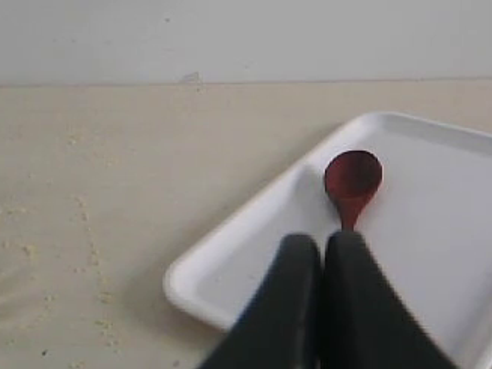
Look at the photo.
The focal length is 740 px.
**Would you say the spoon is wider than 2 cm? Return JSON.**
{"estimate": true}

